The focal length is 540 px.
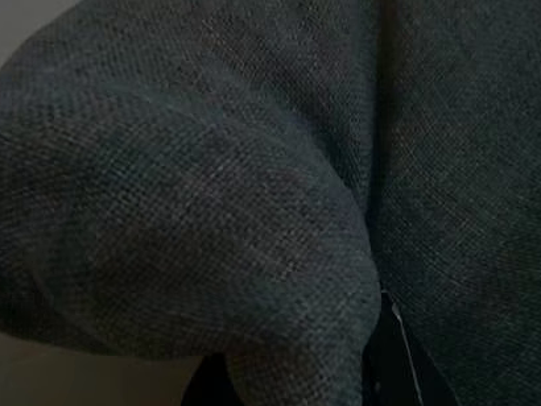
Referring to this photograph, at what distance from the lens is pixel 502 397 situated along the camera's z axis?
0.079 m

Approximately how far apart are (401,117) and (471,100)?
0.041 feet

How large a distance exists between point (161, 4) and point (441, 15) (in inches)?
2.05

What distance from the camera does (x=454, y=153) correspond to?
9.6cm

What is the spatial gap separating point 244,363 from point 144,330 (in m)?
0.012

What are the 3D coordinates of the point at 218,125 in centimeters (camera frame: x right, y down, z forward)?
(-0.6, -1.0, 6.8)

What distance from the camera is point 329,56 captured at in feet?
0.319

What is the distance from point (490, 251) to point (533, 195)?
0.012m

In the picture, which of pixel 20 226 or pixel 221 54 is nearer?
pixel 20 226

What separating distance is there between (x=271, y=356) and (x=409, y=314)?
3.9 cm

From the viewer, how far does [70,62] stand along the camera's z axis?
0.260 feet

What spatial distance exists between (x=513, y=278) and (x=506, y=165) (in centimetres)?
2.0

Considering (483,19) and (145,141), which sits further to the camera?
(483,19)

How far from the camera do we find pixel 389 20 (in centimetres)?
10.7

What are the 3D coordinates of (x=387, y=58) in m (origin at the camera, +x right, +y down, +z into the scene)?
(0.022, -0.028, 0.105)

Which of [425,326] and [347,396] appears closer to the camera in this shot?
[347,396]

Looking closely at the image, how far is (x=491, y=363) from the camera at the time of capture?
82 millimetres

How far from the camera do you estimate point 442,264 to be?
9.1 centimetres

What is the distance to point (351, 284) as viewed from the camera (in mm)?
63

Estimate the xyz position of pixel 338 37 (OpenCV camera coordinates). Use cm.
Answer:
(1.2, -3.0, 9.9)

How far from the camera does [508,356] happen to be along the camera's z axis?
0.082 m
